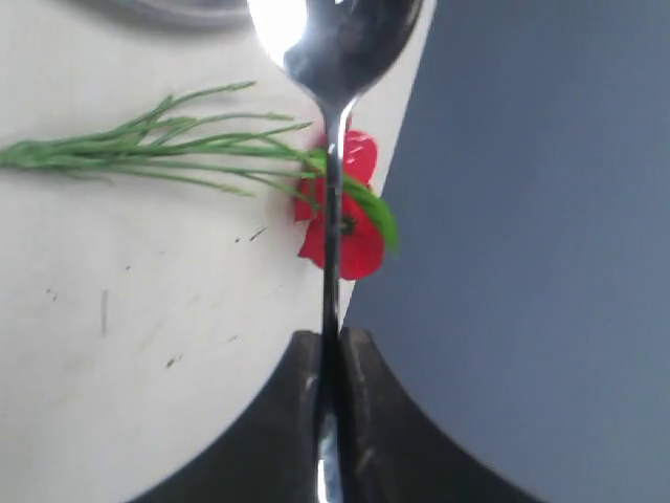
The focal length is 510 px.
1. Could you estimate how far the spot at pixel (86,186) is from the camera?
It's 29 centimeters away.
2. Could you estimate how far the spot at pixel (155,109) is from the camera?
It's 30 centimeters away.
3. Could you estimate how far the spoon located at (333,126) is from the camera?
It's 11 centimeters away.
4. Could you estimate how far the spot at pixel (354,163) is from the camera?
It's 39 centimeters away.
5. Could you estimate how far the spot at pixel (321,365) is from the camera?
It's 10 centimeters away.
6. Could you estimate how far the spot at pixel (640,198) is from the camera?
It's 63 centimeters away.
